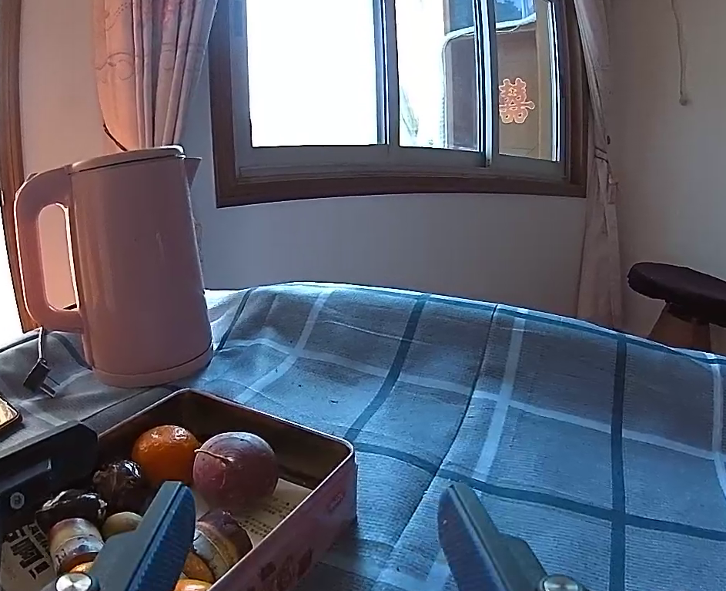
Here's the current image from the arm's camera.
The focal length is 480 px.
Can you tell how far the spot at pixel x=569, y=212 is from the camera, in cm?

217 centimeters

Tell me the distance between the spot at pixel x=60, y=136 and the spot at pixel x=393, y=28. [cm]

110 centimeters

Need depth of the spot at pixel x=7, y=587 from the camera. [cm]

17 centimeters

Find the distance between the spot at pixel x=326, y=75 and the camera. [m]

1.39 meters

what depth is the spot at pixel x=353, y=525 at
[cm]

26 centimeters

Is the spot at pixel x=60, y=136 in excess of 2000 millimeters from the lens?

no

